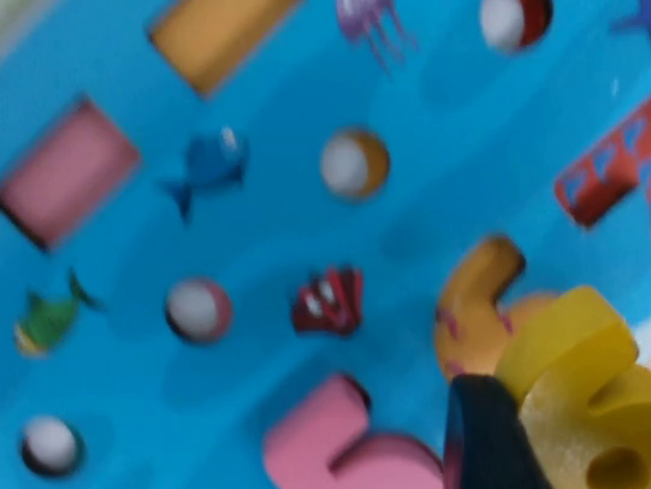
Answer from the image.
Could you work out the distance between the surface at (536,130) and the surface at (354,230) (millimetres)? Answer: They're about 40 mm apart.
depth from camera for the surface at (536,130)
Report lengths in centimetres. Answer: About 14.3 cm from the camera.
